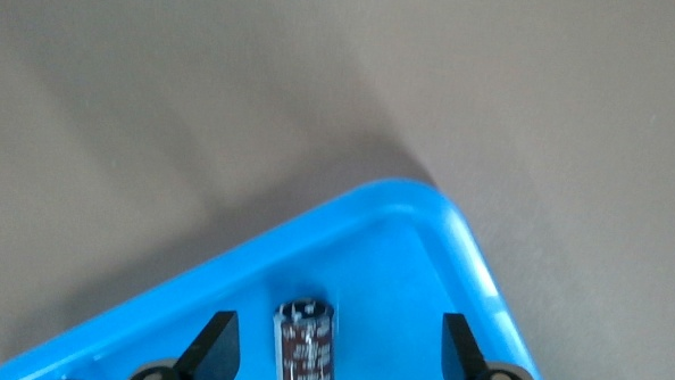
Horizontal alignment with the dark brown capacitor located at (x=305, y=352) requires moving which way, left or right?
left
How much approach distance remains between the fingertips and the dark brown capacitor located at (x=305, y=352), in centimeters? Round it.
4
